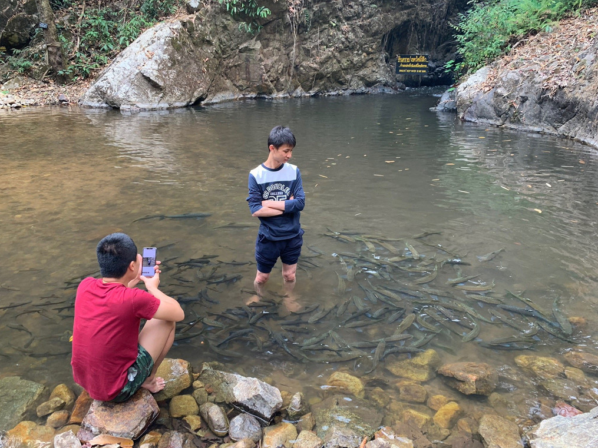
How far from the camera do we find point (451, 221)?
18.5 ft

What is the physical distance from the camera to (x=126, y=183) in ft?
23.5

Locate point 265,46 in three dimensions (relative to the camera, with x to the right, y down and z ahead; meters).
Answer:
(-1.73, -9.17, 21.21)

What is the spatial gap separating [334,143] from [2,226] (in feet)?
24.0

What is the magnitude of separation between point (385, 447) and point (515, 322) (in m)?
1.87

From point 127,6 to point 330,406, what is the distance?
71.7ft

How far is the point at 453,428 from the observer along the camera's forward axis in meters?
2.60

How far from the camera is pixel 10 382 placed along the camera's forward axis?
9.54ft

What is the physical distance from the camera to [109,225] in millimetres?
5478

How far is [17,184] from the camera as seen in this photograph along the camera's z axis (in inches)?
275

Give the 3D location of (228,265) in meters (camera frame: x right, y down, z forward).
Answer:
(-0.78, 0.47, 4.57)

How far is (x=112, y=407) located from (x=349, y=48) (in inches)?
980

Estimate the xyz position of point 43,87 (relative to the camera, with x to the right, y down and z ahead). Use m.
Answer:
(-10.81, -5.79, 17.46)

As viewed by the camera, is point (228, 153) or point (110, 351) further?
point (228, 153)

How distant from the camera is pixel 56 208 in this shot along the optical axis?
19.8 ft

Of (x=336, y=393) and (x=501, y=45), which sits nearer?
(x=336, y=393)

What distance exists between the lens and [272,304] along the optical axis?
3931 mm

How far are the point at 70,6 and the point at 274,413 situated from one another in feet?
74.7

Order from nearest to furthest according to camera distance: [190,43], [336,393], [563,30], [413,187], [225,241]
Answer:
1. [336,393]
2. [225,241]
3. [413,187]
4. [563,30]
5. [190,43]

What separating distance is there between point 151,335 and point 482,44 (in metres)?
16.6

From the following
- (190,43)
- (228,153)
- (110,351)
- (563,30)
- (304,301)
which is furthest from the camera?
(190,43)

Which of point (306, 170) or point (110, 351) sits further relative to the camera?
point (306, 170)

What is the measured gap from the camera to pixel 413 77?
1078 inches
